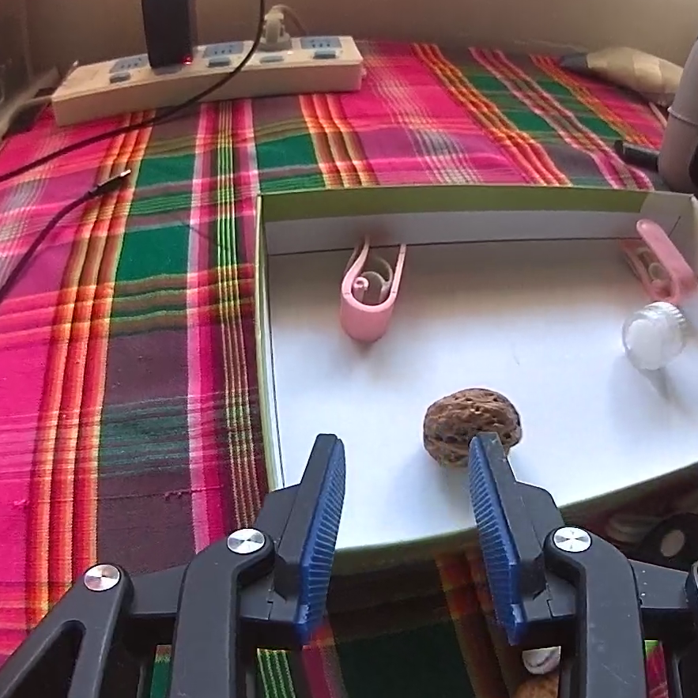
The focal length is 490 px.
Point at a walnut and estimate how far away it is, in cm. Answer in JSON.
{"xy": [459, 415], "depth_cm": 14.7}
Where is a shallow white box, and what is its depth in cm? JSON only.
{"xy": [521, 290], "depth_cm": 22.4}
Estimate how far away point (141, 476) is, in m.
0.147
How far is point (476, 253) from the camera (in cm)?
23.6
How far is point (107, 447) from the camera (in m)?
0.151
